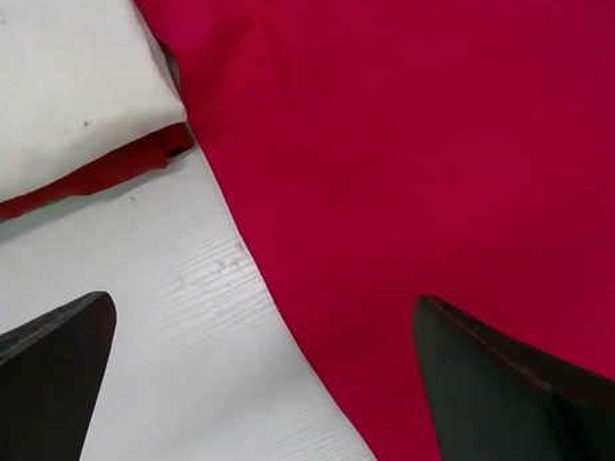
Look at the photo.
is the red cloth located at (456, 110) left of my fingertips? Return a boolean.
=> False
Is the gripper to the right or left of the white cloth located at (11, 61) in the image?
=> Right.
